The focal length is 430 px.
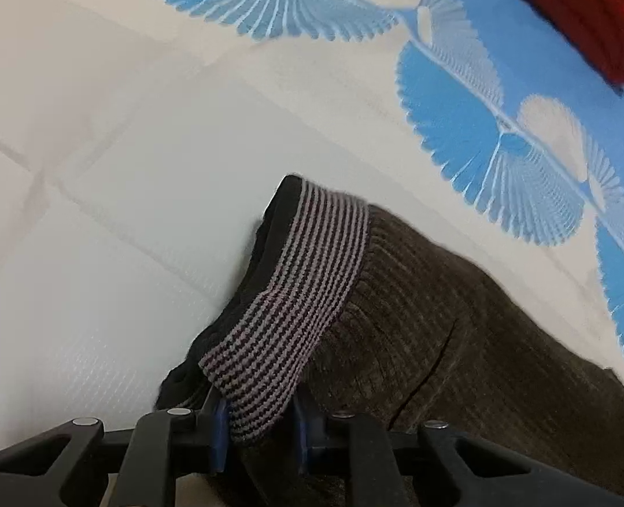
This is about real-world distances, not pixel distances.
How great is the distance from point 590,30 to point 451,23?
1.335ft

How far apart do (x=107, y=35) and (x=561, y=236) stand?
1.481 ft

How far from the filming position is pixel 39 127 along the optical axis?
22.2cm

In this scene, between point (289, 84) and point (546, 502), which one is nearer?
point (546, 502)

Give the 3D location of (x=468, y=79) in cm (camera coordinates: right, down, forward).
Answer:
(17.5, -19.2, 42.2)

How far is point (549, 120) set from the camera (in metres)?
0.471

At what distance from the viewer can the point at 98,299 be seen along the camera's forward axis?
0.663 ft

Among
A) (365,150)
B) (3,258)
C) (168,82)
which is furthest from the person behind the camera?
(365,150)

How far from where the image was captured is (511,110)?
43.7 cm

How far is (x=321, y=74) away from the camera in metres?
0.329

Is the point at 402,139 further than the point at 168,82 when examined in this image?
Yes

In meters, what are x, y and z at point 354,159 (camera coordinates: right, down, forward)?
(0.031, -0.068, 0.307)

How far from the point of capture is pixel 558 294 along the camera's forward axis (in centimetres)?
35.5

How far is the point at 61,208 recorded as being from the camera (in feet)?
0.692

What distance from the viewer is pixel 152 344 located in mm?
205

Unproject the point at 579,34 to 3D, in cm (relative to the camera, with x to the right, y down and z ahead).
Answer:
(52.1, -42.7, 62.2)

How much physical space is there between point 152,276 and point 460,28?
476 mm

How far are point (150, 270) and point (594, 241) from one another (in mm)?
462

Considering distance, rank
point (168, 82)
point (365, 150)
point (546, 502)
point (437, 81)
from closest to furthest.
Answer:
point (546, 502) → point (168, 82) → point (365, 150) → point (437, 81)

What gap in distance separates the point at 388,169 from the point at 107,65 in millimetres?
221

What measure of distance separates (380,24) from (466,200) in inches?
8.12

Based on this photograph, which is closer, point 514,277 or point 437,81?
point 514,277

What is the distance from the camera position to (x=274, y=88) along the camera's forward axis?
0.303 metres
